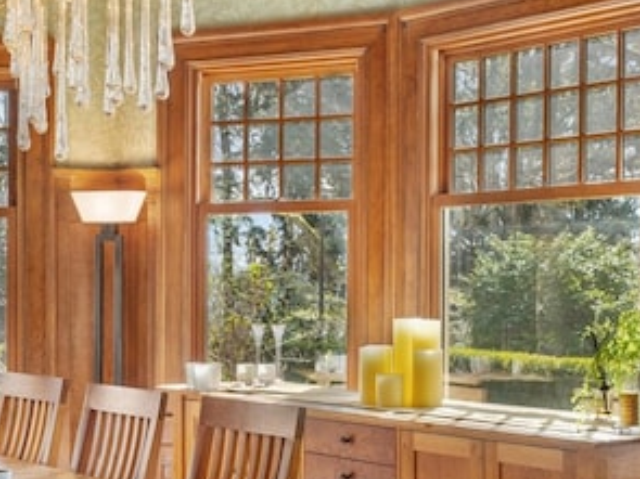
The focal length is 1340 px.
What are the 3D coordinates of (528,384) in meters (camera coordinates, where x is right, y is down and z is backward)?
(0.81, 0.57, -5.33)

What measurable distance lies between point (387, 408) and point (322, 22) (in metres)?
1.84

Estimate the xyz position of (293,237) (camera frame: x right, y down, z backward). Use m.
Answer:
(-0.12, -0.01, -6.12)

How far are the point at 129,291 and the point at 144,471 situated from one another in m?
2.68

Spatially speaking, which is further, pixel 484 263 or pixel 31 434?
pixel 484 263

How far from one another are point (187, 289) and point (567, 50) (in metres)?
2.07

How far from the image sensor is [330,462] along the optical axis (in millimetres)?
5130

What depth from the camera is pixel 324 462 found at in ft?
16.9

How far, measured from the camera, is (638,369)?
4413 millimetres

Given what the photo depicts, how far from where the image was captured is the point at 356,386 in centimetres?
590

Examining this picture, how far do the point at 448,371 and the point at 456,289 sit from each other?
13.7 inches

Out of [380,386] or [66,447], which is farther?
[66,447]

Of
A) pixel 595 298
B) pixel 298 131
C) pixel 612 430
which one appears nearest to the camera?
pixel 612 430

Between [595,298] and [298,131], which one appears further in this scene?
[298,131]

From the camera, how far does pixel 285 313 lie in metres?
6.13

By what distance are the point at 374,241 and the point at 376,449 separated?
1.19 metres

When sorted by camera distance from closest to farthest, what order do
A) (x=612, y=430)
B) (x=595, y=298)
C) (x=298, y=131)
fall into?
(x=612, y=430) < (x=595, y=298) < (x=298, y=131)

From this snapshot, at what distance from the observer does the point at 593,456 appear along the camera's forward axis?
13.2ft

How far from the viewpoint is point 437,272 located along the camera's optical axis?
5.68 meters

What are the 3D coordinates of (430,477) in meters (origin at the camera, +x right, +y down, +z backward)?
(0.39, 0.84, -4.74)

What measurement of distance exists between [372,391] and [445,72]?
1416 mm

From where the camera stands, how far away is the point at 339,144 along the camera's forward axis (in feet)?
19.8

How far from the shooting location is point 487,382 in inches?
216
